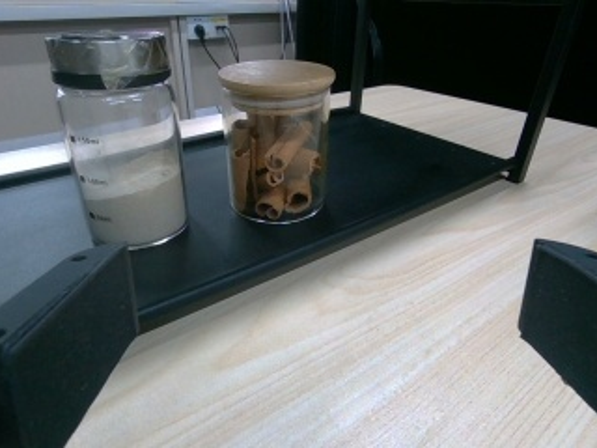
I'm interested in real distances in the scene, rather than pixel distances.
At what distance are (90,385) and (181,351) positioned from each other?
0.364 ft

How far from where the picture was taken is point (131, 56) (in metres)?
0.185

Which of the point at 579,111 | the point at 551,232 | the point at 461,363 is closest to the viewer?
the point at 461,363

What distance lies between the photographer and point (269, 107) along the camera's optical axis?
0.227 meters

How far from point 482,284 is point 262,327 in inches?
4.89

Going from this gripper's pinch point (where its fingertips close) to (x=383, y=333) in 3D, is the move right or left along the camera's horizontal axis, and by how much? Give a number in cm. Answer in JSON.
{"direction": "right", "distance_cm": 3.2}

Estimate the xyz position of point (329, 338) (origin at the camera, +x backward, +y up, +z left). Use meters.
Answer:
(-0.188, -0.053, -0.014)

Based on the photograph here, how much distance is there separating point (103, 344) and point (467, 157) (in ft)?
1.141

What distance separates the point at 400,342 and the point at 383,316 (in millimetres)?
18

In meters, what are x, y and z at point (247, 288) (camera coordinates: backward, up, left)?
(-0.216, -0.034, 0.027)

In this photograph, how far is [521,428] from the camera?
151mm

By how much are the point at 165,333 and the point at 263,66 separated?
172mm

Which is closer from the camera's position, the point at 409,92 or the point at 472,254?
the point at 472,254

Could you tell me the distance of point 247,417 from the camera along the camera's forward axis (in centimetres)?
15.3

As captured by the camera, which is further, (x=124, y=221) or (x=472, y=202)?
(x=472, y=202)

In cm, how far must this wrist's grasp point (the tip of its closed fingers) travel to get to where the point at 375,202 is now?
18.0

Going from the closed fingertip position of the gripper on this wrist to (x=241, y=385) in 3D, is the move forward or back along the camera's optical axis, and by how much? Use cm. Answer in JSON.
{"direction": "forward", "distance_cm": 5.1}

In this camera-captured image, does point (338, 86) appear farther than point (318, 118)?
Yes

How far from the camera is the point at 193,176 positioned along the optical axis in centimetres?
32.5

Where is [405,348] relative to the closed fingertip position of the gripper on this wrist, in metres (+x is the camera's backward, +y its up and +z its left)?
(-0.071, -0.049, -0.040)

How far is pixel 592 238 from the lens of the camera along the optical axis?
0.268m

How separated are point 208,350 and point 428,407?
0.095 meters

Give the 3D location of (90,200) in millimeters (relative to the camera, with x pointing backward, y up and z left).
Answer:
(-216, 13, 112)

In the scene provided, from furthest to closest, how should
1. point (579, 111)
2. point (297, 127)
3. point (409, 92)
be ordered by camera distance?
point (579, 111), point (409, 92), point (297, 127)

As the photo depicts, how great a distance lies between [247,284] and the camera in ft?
0.700

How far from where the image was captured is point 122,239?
0.227 meters

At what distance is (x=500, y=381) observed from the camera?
169 millimetres
